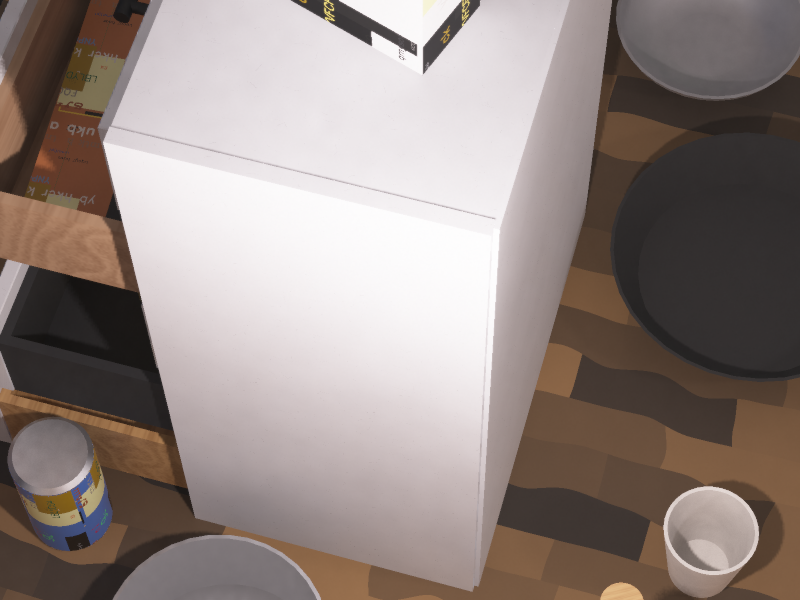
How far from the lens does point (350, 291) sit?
52.76 inches

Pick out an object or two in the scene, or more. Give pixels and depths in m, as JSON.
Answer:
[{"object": "can", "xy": [60, 483], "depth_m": 1.649}, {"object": "cup", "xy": [708, 539], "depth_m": 1.745}]

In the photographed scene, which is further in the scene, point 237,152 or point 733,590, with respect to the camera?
point 733,590

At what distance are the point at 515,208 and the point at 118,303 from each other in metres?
0.517

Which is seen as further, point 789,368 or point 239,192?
point 789,368

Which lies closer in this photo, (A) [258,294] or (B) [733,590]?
(A) [258,294]

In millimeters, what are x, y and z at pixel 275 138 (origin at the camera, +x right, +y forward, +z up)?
(-72, 1265, 94)

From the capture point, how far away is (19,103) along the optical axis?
4.849 feet

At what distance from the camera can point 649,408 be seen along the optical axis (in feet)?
5.931

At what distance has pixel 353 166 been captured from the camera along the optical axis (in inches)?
49.41

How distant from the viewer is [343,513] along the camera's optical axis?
166.5 centimetres

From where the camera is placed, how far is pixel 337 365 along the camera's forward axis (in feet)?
4.718

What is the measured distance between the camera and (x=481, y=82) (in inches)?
50.45

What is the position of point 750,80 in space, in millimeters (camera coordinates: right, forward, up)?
(314, 1947, 196)

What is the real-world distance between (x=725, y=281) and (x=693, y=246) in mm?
43

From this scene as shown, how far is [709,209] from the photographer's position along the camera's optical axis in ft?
6.210

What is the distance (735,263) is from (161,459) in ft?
1.713

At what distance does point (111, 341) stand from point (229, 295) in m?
0.332
